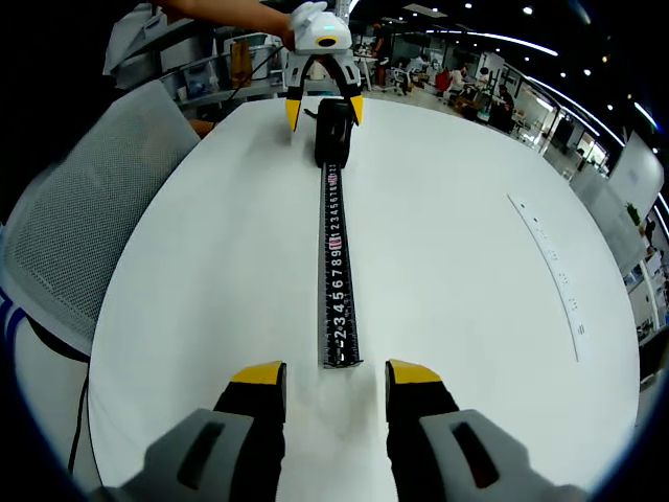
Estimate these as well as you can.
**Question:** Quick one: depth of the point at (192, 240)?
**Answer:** 7.7 inches

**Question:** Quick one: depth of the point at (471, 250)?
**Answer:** 8.4 inches

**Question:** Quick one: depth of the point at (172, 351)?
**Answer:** 5.1 inches

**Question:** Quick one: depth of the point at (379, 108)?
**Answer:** 18.8 inches

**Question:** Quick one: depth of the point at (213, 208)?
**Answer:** 8.8 inches

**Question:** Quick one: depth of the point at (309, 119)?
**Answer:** 15.5 inches

